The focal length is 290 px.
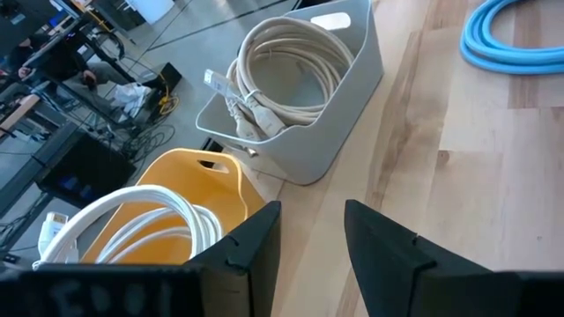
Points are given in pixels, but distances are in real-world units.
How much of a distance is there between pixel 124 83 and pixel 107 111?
0.542 m

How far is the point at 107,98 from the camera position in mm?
3466

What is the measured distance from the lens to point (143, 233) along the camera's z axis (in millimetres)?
302

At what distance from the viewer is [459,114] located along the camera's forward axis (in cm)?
26.0

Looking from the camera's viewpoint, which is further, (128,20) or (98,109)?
(128,20)

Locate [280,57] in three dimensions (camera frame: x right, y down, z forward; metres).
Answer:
(-0.005, -0.126, 0.346)

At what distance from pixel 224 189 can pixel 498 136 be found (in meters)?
0.274

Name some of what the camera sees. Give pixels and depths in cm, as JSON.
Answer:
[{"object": "white coil", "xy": [142, 221], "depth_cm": 28.4}, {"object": "beige coil", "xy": [282, 70], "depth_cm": 35.9}, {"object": "grey bin", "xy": [352, 106], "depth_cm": 30.1}]

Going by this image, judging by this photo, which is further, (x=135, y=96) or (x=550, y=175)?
(x=135, y=96)

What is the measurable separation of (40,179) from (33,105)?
742 mm

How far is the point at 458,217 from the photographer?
21.2cm

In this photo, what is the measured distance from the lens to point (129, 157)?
295.9 cm

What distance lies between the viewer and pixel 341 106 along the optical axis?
0.284 m

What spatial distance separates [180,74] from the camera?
378.4 centimetres

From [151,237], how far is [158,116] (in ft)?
10.882

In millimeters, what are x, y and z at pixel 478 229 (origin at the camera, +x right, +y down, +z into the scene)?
(138, 48, 201)

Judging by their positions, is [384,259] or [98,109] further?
[98,109]

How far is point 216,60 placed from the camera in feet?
10.898
